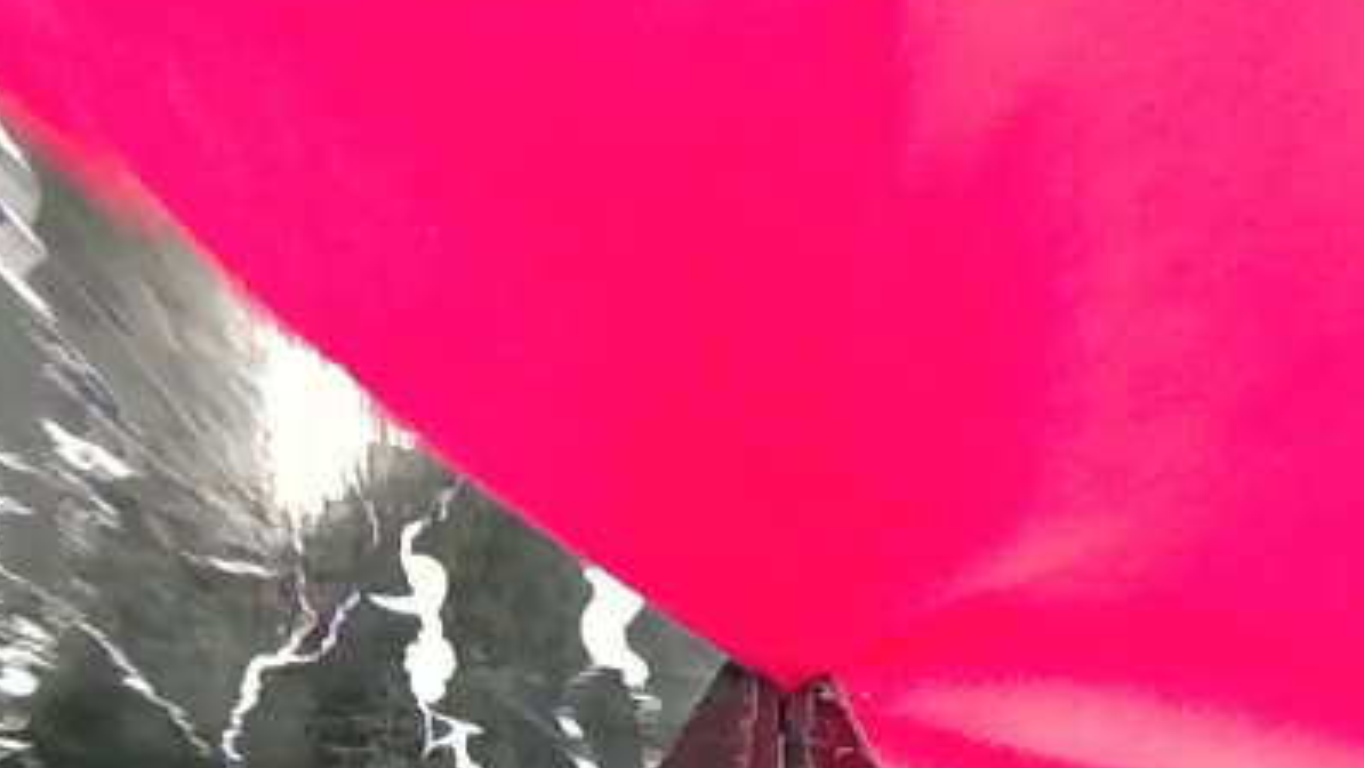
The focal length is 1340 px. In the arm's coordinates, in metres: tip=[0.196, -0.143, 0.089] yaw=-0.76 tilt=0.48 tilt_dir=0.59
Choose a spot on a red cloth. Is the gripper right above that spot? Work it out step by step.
Red cloth: at (1146, 234)
Spot straight below the gripper: (734, 448)
Gap right in the picture ≈ 0.070 m
Gap up in the picture ≈ 0.036 m
Picture right, in the arm's axes = (cos(yaw), sin(yaw)) = (cos(-0.76), sin(-0.76)) = (0.725, -0.689)
Picture up, in the arm's axes = (-sin(yaw), cos(yaw)) = (0.689, 0.725)
Move = gap right × picture right + gap up × picture up = 0.070 × (0.725, -0.689) + 0.036 × (0.689, 0.725) = (0.076, -0.022) m
Goal = tip + move = (0.196, -0.143) + (0.076, -0.022) = (0.272, -0.165) m
Distance to move = √(0.076² + (-0.022)²) = 0.079 m
Lined up (within 0.02 m)? 0.079 ≥ 0.02, so no
